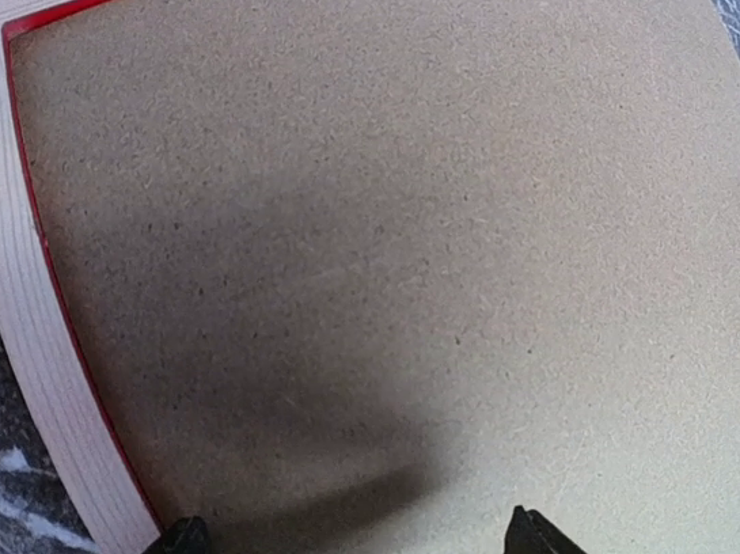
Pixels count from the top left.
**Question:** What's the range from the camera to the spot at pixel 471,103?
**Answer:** 13.5 cm

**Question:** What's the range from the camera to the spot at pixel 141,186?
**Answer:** 10.3 cm

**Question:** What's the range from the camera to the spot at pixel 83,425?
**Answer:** 9.1 cm

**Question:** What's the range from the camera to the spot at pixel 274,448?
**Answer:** 10.7 cm

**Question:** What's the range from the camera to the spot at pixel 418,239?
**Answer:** 12.6 cm

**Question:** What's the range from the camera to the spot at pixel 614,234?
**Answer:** 14.8 cm

